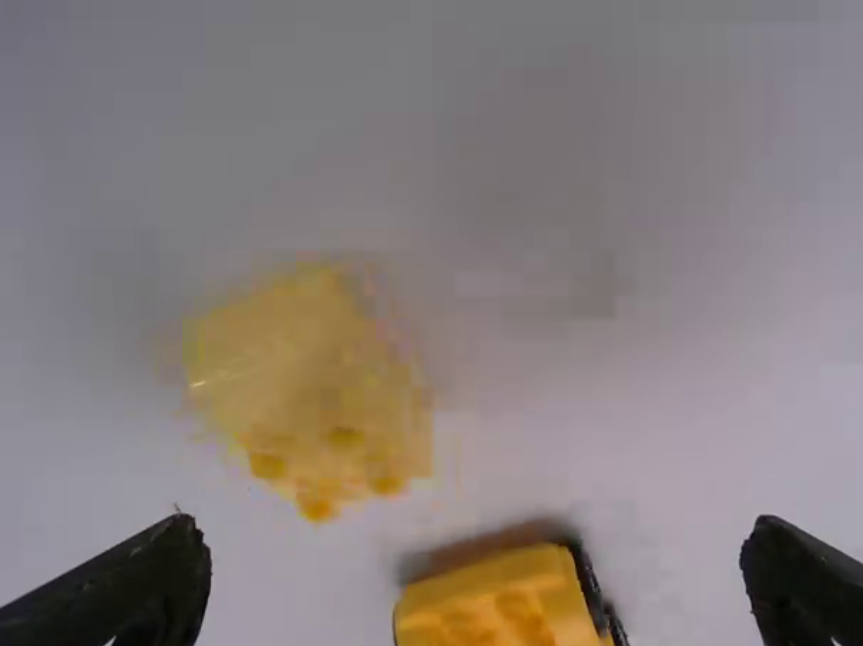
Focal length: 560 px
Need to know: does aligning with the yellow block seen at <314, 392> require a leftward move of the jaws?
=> Yes
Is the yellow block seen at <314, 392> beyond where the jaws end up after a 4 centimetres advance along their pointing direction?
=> No
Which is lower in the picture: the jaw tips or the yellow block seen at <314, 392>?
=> The jaw tips
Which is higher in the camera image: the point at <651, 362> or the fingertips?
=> The point at <651, 362>
